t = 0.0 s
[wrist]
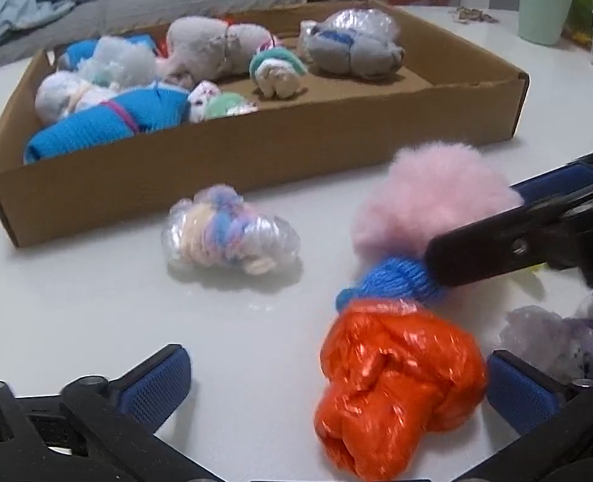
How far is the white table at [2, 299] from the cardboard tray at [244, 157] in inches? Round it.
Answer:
6
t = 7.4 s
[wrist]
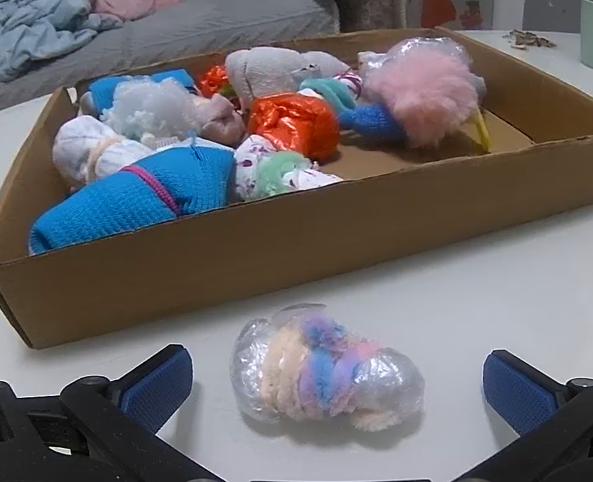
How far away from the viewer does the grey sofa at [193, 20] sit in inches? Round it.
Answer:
43
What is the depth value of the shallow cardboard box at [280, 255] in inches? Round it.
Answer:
7
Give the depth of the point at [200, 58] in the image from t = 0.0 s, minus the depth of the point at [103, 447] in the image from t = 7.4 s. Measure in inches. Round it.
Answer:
10
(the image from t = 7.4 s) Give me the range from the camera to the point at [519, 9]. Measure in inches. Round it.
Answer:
54
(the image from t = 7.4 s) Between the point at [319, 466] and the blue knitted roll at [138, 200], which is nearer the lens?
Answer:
point at [319, 466]
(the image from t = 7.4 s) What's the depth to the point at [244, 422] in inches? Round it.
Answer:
6
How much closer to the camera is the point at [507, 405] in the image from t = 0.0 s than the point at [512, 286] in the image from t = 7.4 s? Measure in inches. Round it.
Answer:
3
